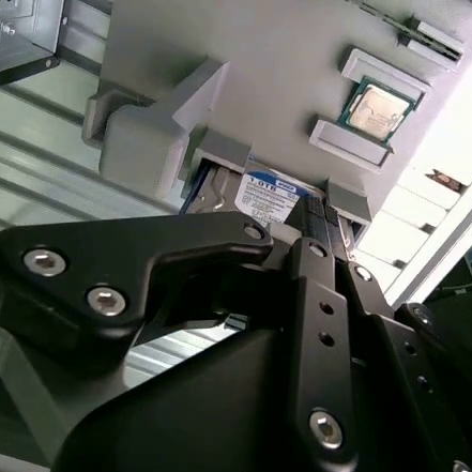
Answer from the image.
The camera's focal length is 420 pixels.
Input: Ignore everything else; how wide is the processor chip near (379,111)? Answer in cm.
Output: Approximately 3.4 cm
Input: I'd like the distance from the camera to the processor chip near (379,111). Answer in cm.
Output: Approximately 27.6 cm
